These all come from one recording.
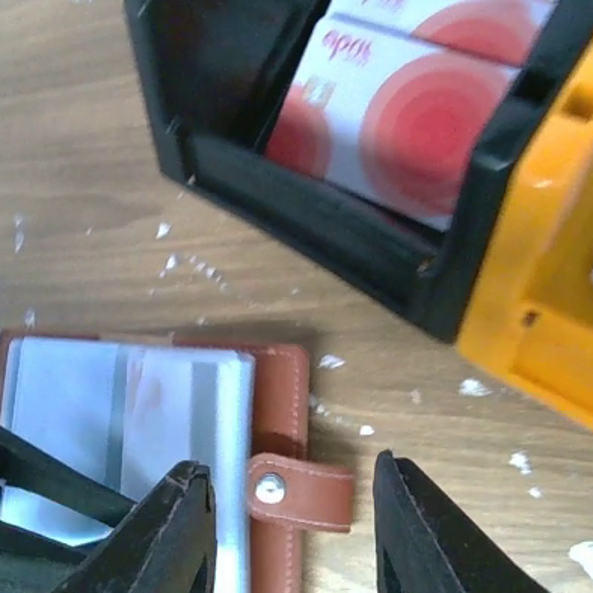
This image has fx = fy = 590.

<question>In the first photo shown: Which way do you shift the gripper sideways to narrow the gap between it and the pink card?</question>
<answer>right</answer>
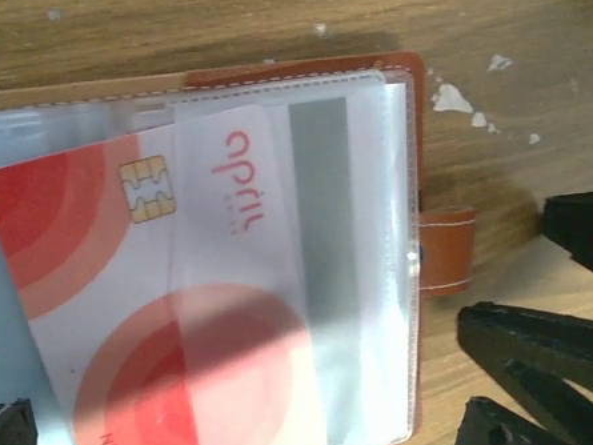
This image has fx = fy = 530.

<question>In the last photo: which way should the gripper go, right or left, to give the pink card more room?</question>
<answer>right</answer>
